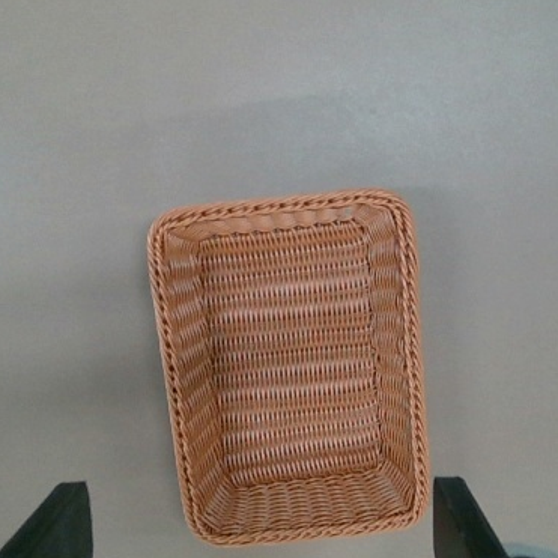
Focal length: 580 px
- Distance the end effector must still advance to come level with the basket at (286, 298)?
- 0.434m
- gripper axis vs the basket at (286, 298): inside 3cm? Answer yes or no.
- yes
